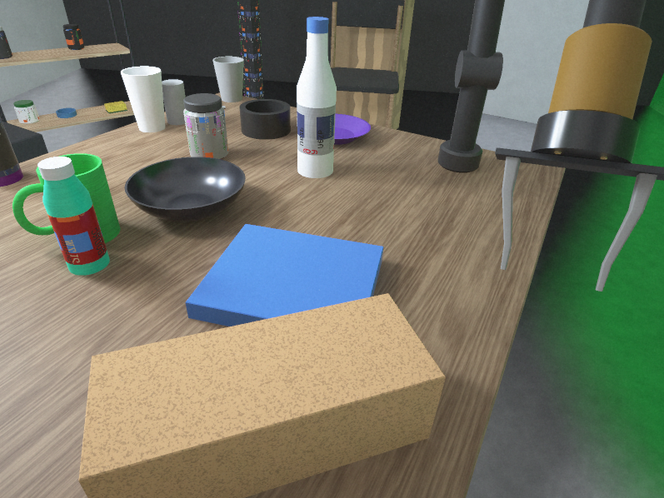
Question: Compute the norm of the vector from the cup located at x=146, y=97 to the bottle located at x=72, y=217.
Answer: Straight line: 44.0 centimeters.

Question: What's the distance from my viewpoint to the cup located at x=146, y=97?
Answer: The camera is 82.7 centimeters from the cup located at x=146, y=97.

Question: I need to know: is the bowl located at x=186, y=187 nearer the camera than the bottle located at x=72, y=217 is? (Y/N)
Answer: N

Question: Distance of pixel x=585, y=351 from the lens?
Answer: It's about 154.6 centimeters away.

Question: How far apart, point to point, are pixel x=585, y=351 and the bowl located at x=186, y=187?
Answer: roughly 146.5 centimeters

